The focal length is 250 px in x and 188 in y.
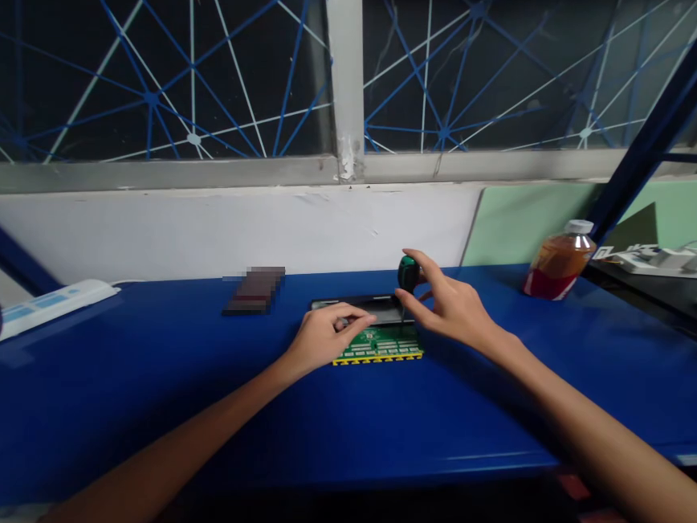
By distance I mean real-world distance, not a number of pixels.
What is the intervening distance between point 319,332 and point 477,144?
1.852 ft

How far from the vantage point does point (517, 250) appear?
20.80 inches

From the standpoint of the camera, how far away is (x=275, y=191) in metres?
0.430

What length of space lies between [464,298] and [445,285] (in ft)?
0.092

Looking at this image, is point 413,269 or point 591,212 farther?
point 591,212

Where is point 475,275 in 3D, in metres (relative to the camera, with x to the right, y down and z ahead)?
(0.283, 0.039, 0.547)

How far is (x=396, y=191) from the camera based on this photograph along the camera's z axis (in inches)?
17.21

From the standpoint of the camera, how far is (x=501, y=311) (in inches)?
21.20

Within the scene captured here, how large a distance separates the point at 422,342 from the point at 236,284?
14.63 inches

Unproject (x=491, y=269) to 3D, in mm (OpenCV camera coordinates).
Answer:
(311, 21, 531)

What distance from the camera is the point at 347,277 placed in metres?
0.545

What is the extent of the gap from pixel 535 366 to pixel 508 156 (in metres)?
0.533

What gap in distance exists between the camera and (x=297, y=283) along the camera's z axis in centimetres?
51.7

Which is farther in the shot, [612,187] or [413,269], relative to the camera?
[612,187]

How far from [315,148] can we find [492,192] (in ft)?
1.166

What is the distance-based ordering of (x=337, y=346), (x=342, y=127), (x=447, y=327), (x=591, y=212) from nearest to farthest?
(x=447, y=327) < (x=337, y=346) < (x=342, y=127) < (x=591, y=212)

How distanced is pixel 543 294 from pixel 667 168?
511mm

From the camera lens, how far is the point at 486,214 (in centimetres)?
47.8

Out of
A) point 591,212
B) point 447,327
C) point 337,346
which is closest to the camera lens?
point 447,327

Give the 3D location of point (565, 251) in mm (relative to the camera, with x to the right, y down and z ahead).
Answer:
(340, -21, 375)

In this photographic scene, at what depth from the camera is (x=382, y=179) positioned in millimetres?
524

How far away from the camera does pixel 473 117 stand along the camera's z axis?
0.456 meters

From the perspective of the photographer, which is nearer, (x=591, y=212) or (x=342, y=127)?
(x=342, y=127)
